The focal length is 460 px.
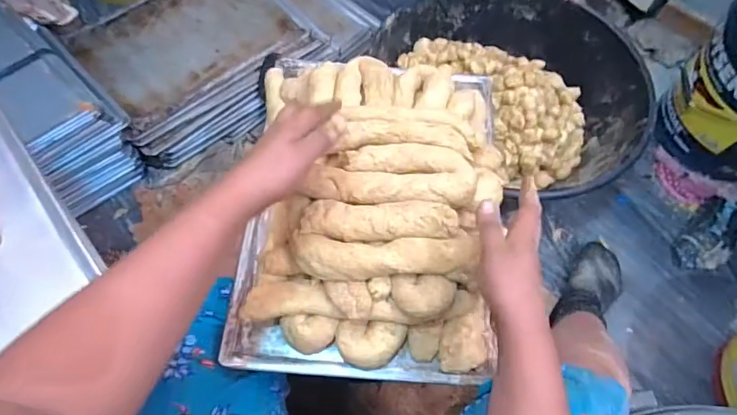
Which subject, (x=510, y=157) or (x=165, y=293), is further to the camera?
(x=510, y=157)

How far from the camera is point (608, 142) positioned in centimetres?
94.4

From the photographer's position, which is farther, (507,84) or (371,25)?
(371,25)

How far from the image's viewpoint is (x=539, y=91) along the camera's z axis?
964mm

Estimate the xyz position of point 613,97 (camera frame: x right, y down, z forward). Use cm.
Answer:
(52.6, -23.6, 98.8)

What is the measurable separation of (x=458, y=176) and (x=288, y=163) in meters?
0.210

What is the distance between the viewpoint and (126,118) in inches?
34.02

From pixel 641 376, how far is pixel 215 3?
3.722 ft

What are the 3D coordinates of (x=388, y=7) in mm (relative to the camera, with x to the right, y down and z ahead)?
(50, -497, 1146)

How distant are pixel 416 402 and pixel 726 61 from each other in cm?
82.3

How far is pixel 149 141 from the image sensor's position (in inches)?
35.40

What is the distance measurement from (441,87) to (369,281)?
0.278 meters

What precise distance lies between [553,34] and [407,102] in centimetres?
67.2

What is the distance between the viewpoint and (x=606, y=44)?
0.989 m

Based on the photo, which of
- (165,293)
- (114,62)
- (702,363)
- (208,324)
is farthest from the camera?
(114,62)

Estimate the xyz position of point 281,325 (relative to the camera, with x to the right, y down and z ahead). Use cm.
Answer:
(-9.7, 13.2, 51.4)

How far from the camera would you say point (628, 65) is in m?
0.944

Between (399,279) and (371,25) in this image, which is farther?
(371,25)

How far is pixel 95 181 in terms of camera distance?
842mm

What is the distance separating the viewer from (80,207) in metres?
0.863

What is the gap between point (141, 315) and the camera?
32.0 cm

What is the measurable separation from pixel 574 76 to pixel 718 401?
712mm

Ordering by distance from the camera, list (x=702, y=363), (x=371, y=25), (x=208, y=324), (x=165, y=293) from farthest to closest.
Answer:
(x=371, y=25), (x=702, y=363), (x=208, y=324), (x=165, y=293)
